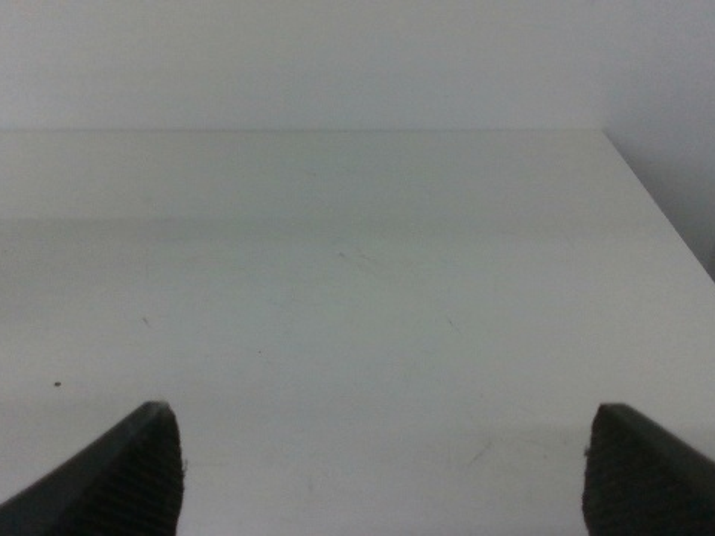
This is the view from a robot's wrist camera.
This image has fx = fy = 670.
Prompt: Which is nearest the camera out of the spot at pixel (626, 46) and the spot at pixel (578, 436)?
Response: The spot at pixel (578, 436)

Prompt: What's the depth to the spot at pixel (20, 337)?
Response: Approx. 0.374m

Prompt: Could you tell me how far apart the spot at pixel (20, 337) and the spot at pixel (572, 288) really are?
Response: Approx. 0.326m

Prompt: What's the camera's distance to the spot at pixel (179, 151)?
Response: Approx. 0.578m

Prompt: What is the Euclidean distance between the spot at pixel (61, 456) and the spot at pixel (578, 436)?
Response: Approx. 0.239m

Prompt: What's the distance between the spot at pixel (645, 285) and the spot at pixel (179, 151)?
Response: Approx. 0.383m

